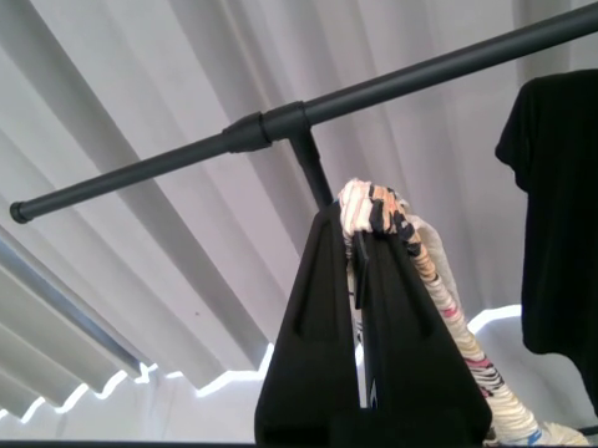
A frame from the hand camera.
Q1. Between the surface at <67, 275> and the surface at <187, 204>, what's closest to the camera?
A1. surface at <187, 204>

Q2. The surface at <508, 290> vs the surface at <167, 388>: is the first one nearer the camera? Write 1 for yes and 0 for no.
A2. 1

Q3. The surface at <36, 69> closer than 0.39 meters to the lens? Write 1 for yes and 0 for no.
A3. 0

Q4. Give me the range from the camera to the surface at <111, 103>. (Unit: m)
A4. 0.83

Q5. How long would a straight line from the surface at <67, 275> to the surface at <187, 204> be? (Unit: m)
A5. 0.49

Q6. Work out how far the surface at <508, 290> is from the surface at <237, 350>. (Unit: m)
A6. 0.94

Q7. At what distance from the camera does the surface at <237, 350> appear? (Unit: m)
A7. 1.41

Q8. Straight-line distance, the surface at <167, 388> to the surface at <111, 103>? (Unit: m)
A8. 1.17

